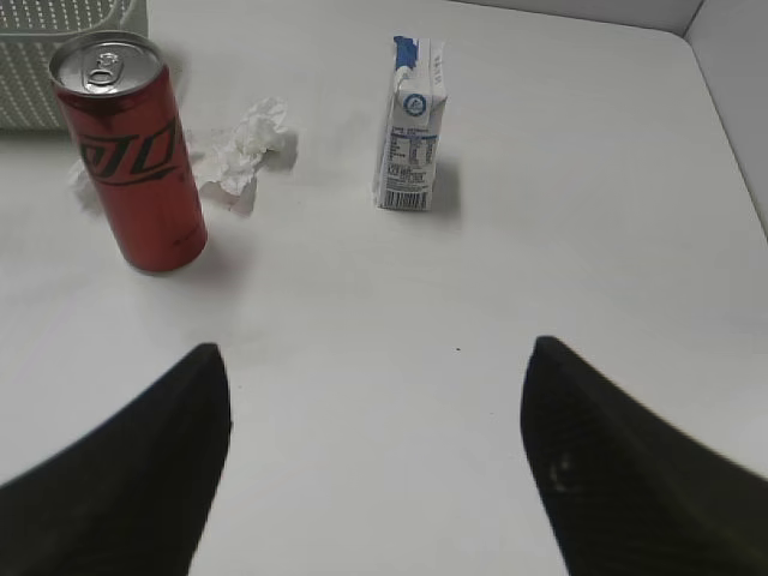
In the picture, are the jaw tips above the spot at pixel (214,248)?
No.
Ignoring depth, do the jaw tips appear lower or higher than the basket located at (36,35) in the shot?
Lower.
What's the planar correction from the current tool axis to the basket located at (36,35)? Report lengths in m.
Left: 0.21m; up: 0.05m.
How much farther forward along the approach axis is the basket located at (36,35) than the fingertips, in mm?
308mm.
